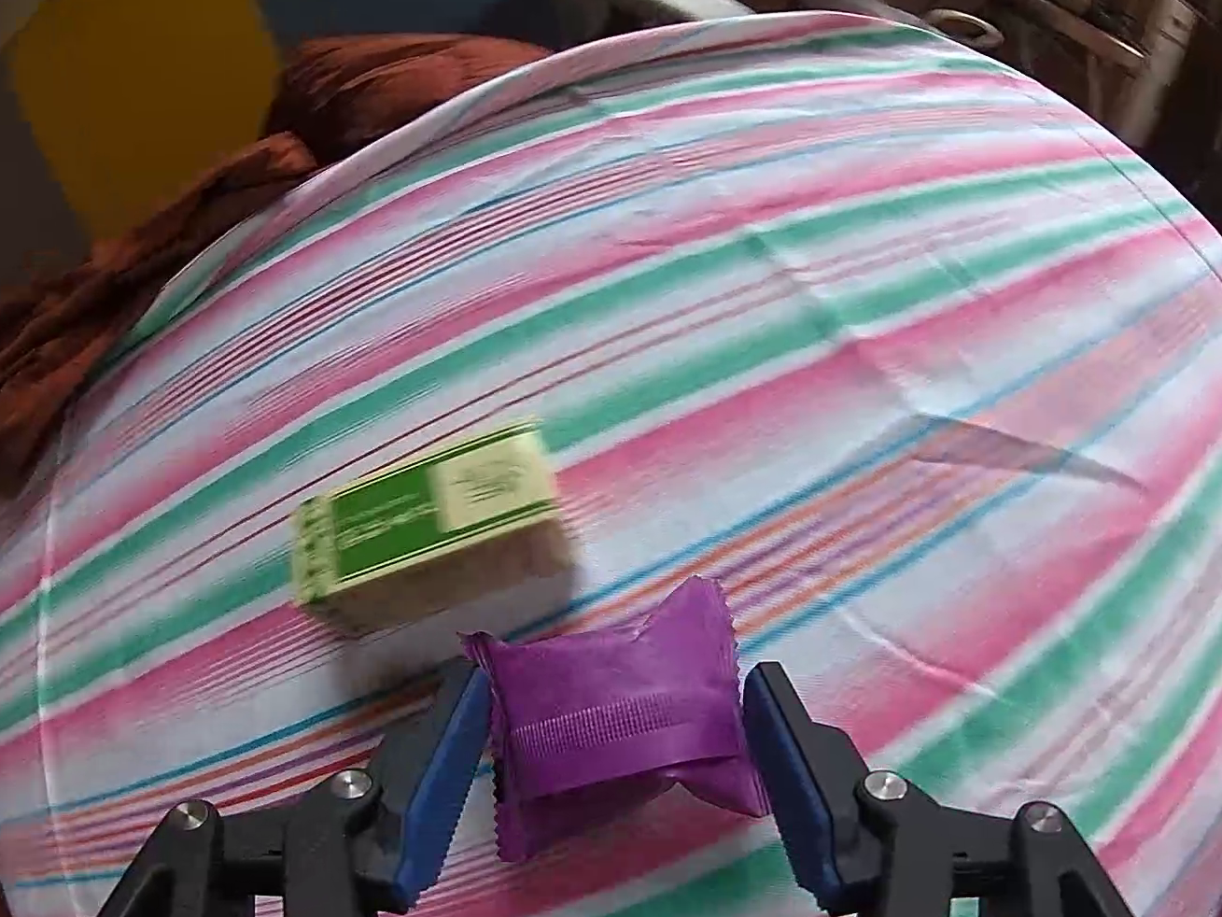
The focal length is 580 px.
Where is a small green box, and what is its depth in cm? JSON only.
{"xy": [454, 522], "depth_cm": 13.1}
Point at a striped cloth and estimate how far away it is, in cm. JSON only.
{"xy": [859, 337], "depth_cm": 17.5}
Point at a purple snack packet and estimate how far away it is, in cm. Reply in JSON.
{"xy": [610, 716], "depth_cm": 10.5}
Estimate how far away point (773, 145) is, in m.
0.224
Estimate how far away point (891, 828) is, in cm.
6.3
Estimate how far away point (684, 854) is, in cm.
12.0
